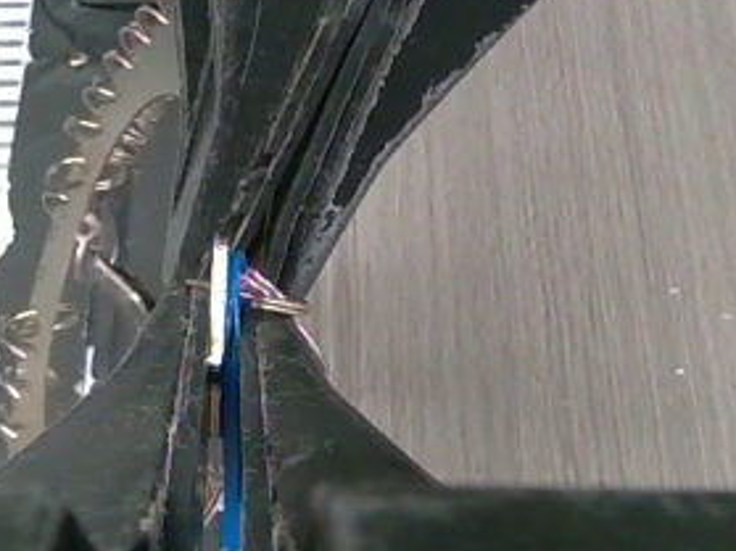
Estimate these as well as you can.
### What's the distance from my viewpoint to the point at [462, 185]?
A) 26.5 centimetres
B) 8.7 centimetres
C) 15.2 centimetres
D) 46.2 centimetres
D

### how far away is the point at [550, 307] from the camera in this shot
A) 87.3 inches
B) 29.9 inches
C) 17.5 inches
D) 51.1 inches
C

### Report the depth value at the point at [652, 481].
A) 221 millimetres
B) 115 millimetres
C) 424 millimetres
C

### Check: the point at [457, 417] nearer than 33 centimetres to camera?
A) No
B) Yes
A

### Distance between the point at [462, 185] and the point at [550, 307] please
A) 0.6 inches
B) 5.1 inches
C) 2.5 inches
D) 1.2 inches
C

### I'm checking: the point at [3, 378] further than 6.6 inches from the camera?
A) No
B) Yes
B

